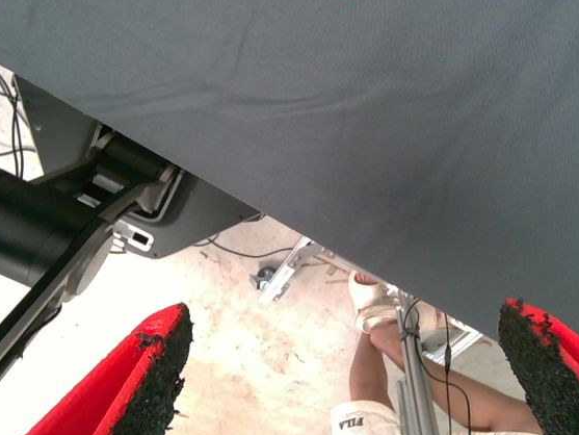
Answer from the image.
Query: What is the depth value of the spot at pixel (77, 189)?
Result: Somewhere near 78.2 cm.
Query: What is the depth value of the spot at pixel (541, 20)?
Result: Somewhere near 22.2 cm.
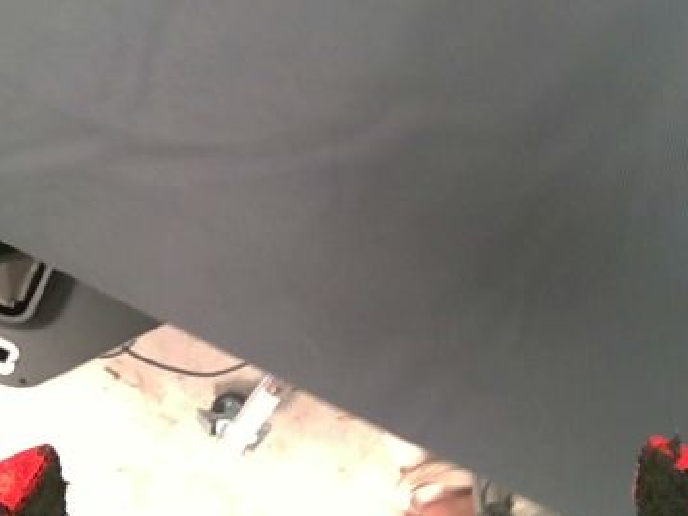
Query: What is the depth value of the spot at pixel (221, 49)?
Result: Somewhere near 25.3 cm.
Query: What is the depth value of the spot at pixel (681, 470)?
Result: Somewhere near 9.0 cm.
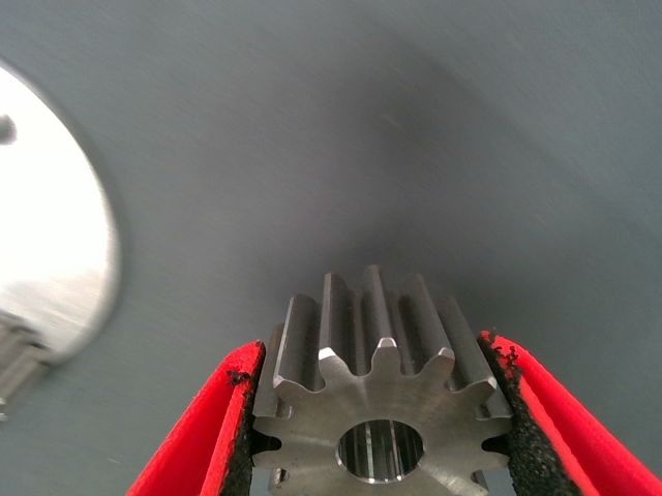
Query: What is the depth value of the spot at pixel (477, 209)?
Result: Somewhere near 16.7 cm.
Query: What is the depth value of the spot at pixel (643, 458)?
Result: Somewhere near 22.8 cm.
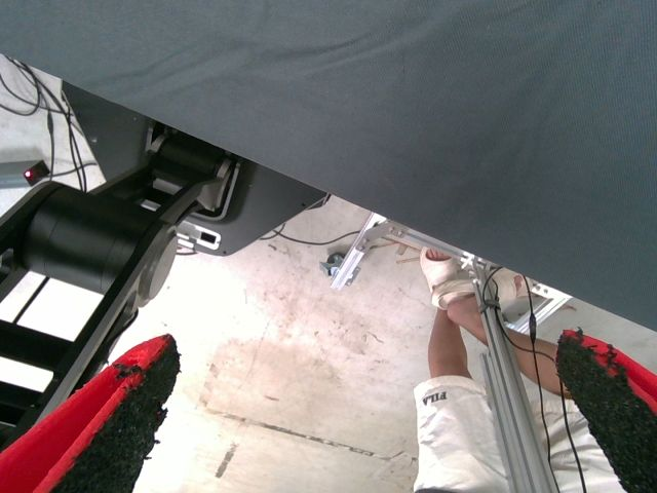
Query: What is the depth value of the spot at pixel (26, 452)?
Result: Somewhere near 6.0 cm.
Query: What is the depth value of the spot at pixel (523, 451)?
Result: Somewhere near 76.5 cm.
